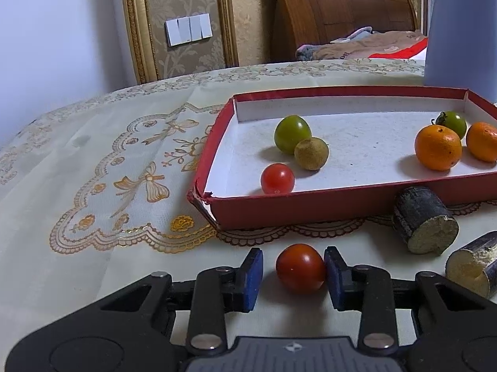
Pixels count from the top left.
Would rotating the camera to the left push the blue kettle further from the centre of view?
yes
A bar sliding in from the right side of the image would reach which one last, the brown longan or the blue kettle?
the brown longan
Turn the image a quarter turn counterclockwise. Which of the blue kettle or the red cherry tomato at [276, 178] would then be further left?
the blue kettle
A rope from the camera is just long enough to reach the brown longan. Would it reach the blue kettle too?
no
